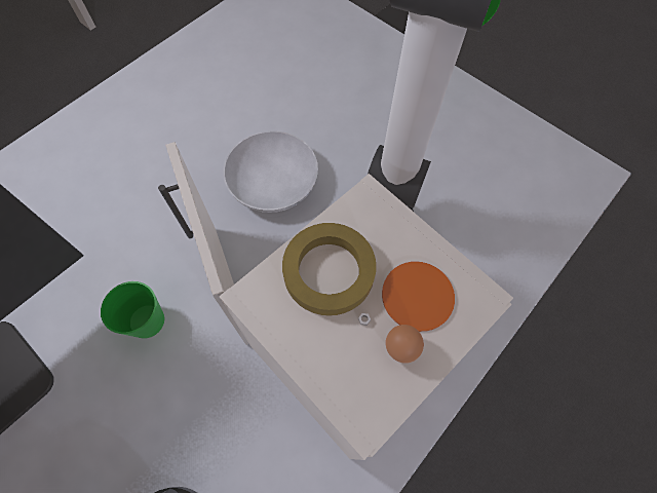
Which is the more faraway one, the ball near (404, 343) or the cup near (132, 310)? The cup
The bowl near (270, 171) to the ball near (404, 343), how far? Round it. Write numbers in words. Fifty-eight centimetres
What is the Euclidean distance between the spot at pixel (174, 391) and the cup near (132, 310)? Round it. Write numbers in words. Seventeen centimetres
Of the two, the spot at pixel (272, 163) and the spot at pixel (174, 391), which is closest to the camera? The spot at pixel (174, 391)
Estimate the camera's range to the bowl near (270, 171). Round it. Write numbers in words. Ninety-six centimetres
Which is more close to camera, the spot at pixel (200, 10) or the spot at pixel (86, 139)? The spot at pixel (86, 139)
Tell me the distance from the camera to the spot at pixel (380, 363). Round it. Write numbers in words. Fifty-two centimetres
